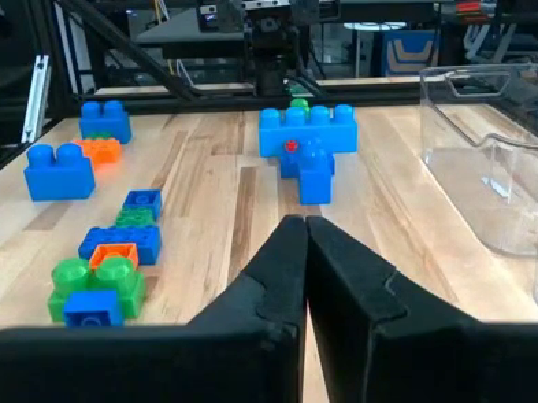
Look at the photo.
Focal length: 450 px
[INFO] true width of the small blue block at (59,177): 71 mm
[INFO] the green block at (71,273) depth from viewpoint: 324 mm
